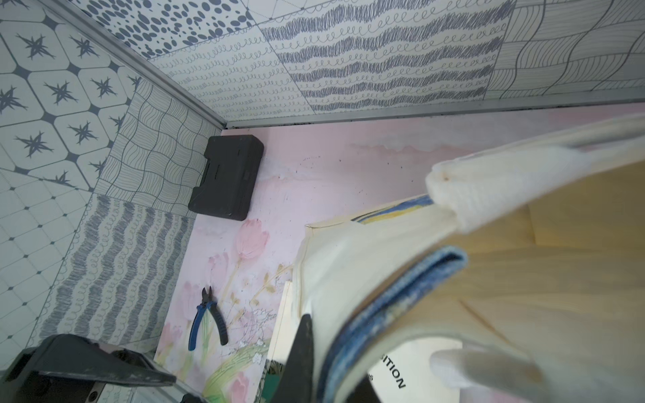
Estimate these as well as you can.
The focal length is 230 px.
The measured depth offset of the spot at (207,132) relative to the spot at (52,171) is thirty-two centimetres.
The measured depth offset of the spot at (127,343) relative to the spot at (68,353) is forty-nine centimetres.
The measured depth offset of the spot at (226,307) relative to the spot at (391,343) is fifty-three centimetres.
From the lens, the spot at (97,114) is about fifty-four centimetres away.
